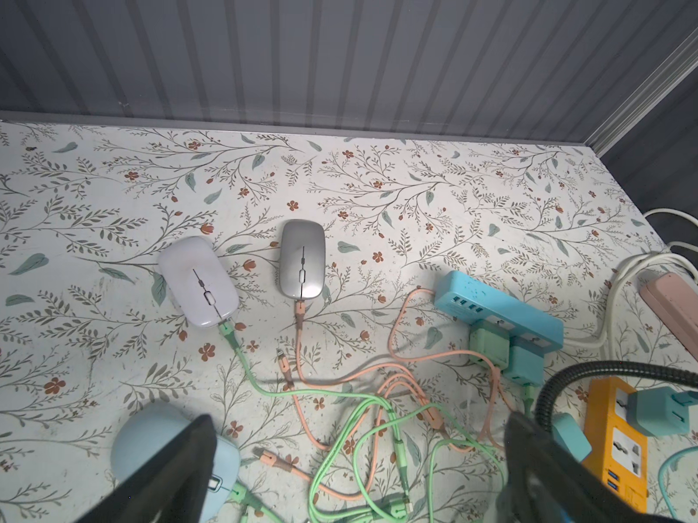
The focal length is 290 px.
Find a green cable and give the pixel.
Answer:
(247, 366)

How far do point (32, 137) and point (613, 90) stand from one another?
3.340 ft

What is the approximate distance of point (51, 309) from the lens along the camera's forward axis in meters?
0.31

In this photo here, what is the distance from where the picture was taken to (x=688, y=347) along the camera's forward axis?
434mm

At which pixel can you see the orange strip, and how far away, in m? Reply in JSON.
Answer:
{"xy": [605, 421], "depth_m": 0.329}

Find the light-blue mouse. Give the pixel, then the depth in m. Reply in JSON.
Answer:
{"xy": [139, 435], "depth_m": 0.254}

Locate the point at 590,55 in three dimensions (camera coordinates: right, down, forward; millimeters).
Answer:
(448, -358, 527)

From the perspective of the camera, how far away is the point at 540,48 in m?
0.50

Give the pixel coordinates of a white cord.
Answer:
[618, 281]

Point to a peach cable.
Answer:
(300, 344)

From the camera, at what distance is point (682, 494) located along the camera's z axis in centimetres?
33.3

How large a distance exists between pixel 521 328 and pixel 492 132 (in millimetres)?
465

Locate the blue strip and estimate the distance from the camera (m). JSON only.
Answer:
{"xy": [484, 298], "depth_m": 0.350}

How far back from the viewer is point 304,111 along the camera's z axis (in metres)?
0.53

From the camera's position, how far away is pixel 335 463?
0.947 ft

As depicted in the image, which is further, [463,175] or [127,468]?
[463,175]

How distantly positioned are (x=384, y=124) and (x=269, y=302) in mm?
407

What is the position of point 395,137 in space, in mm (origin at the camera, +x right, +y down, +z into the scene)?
(88, -220, 553)

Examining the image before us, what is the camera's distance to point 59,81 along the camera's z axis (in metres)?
0.42

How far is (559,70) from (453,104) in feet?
0.68

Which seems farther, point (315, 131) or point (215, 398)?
point (315, 131)

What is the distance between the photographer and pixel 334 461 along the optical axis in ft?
0.95

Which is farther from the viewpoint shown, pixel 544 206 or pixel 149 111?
pixel 544 206
